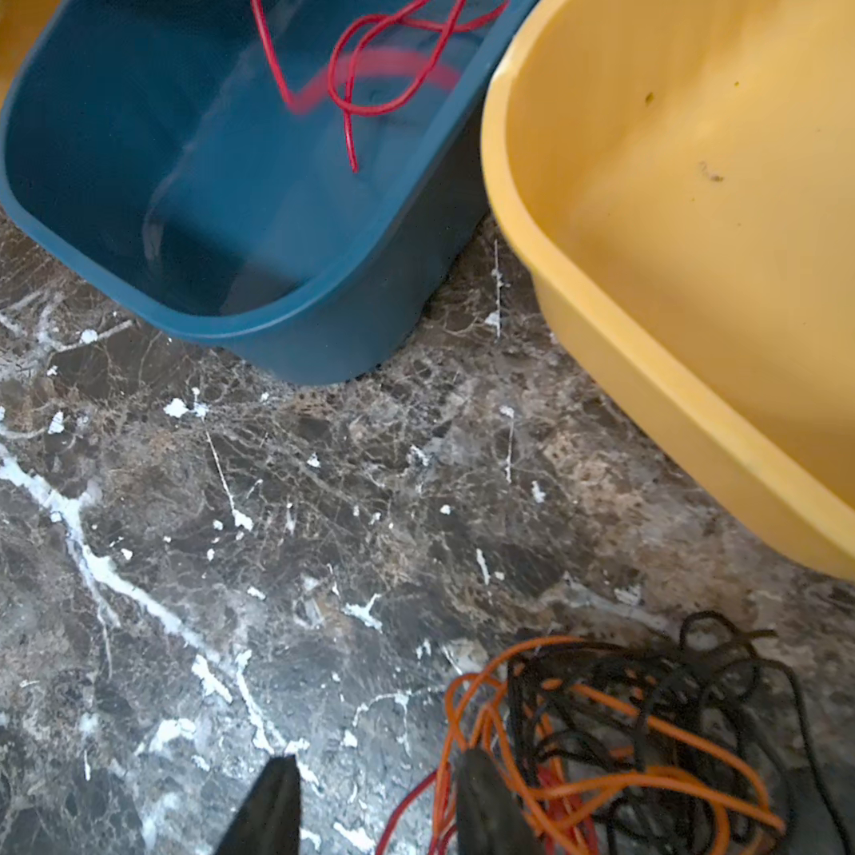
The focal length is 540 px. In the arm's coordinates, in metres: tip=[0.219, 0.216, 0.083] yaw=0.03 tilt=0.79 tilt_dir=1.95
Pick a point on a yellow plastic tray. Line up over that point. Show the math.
Yellow plastic tray: at (817, 204)
Where the gripper would land: (448, 720)
Gap right in the picture ≈ 0.114 m
Gap up in the picture ≈ 0.136 m
Picture right, in the arm's axes = (cos(yaw), sin(yaw)) = (cos(0.03), sin(0.03)) = (1.000, 0.030)
Picture up, in the arm's axes = (-sin(yaw), cos(yaw)) = (-0.030, 1.000)
Move = gap right * picture right + gap up * picture up = 0.114 * (1.000, 0.030) + 0.136 * (-0.030, 1.000) = (0.110, 0.139) m
Target = tip + move = (0.219, 0.216) + (0.110, 0.139) = (0.329, 0.355) m
Length of the move = sqrt(0.110^2 + 0.139^2) = 0.177 m
Lined up before moving (within 0.02 m)? 0.177 >= 0.02, so no
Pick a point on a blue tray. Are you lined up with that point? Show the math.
Blue tray: at (194, 197)
Where the gripper would land: (448, 720)
Gap right in the picture ≈ -0.102 m
Gap up in the picture ≈ 0.194 m
Picture right, in the arm's axes = (cos(yaw), sin(yaw)) = (cos(0.03), sin(0.03)) = (1.000, 0.030)
Picture up, in the arm's axes = (-sin(yaw), cos(yaw)) = (-0.030, 1.000)
Move = gap right * picture right + gap up * picture up = -0.102 * (1.000, 0.030) + 0.194 * (-0.030, 1.000) = (-0.108, 0.191) m
Target = tip + move = (0.219, 0.216) + (-0.108, 0.191) = (0.111, 0.407) m
Length of the move = sqrt((-0.108)^2 + 0.191^2) = 0.219 m
Lined up (within 0.02 m)? 0.219 >= 0.02, so no
